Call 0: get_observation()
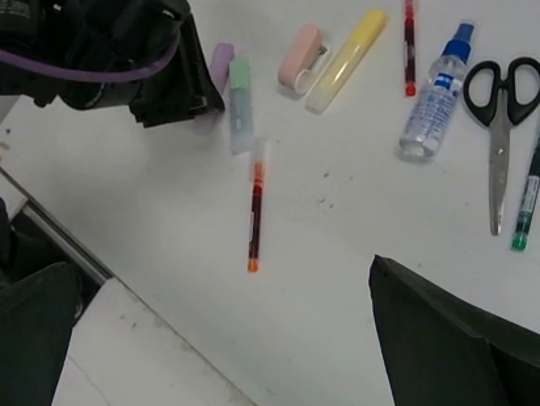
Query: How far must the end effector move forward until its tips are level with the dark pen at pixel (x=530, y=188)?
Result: 0.182 m
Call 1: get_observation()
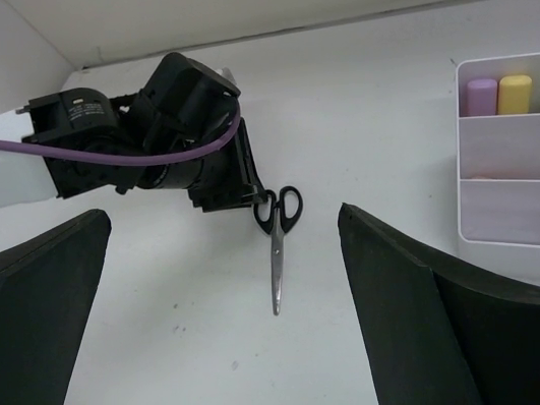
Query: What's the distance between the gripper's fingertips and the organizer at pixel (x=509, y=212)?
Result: 0.326 m
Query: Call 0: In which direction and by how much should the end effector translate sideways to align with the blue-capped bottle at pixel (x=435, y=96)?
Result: 0.172 m right
